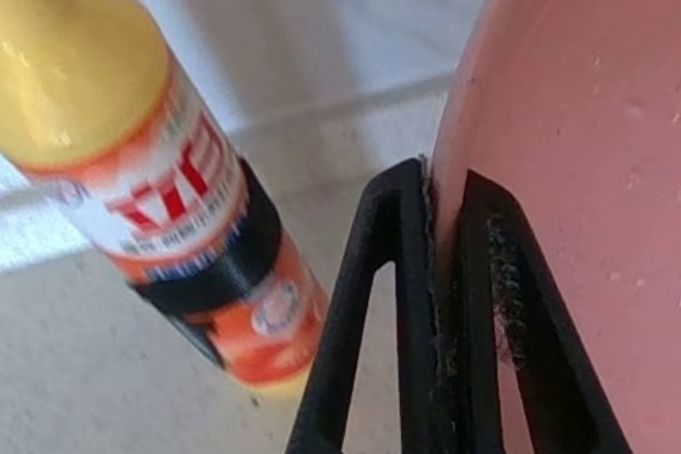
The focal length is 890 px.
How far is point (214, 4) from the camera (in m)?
0.359
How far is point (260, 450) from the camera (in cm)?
37.8
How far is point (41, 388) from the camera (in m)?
0.427
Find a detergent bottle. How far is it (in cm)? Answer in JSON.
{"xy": [123, 155], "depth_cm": 23.4}
